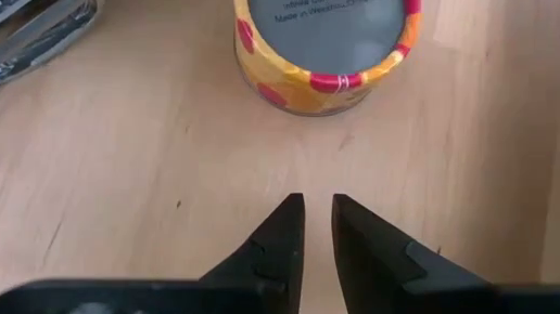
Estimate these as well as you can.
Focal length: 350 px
The camera's distance to the surface at column 42, row 254 comes out to thirteen centimetres.
Looking through the camera, the surface at column 262, row 190 is about fourteen centimetres away.
Judging by eye, the surface at column 131, row 107 is fourteen centimetres from the camera.
The straight-line distance between the surface at column 70, row 267 and the surface at column 440, row 213 is fourteen centimetres.
The z-distance from the camera to the surface at column 419, row 97 is fifteen centimetres.
The camera sees the surface at column 440, row 213 at a depth of fourteen centimetres.
The surface at column 263, row 90 sits thirteen centimetres from the camera.
